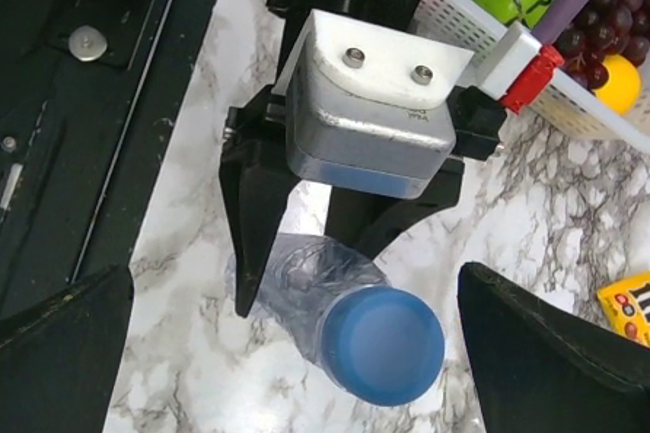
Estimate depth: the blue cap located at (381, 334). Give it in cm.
15.4 centimeters.
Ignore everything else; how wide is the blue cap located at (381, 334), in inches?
1.3 inches.
